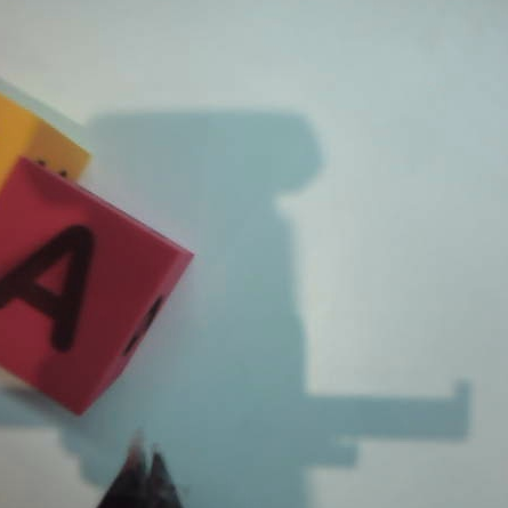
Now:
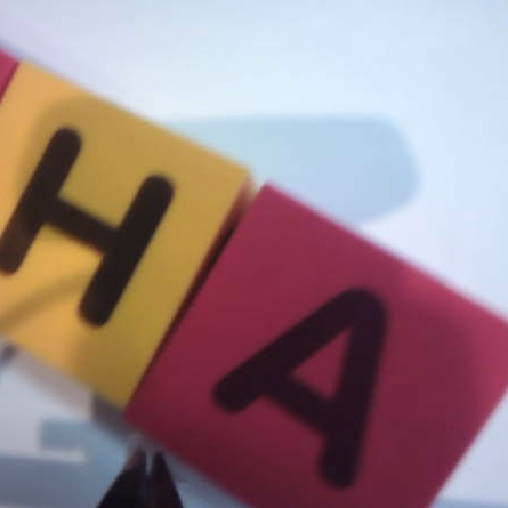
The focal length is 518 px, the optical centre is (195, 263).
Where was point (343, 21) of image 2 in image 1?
out of view
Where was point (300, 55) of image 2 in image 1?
out of view
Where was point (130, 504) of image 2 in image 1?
on the gripper
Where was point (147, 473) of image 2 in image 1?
on the gripper
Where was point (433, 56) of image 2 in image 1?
out of view
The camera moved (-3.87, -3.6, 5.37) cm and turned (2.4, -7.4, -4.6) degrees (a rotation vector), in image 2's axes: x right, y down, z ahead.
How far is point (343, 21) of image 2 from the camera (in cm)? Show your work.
Match in image 1: out of view, so can't triangulate
Depth by eye ~ 13.3 cm
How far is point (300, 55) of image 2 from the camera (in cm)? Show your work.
Match in image 1: out of view, so can't triangulate
Depth by eye ~ 13.4 cm
